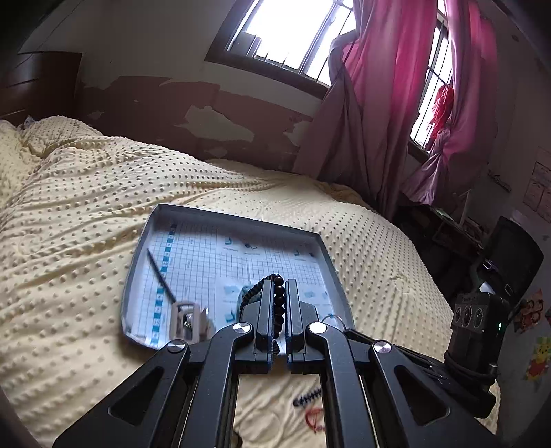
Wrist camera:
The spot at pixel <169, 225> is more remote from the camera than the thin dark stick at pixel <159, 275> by 2.8 in.
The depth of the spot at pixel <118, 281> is 9.3 in.
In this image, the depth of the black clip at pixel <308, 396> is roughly 8.8 in.
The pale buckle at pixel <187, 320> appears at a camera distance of 8.9 in.
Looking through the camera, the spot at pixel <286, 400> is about 8.3 in away.
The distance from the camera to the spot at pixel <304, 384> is 9.4 in.
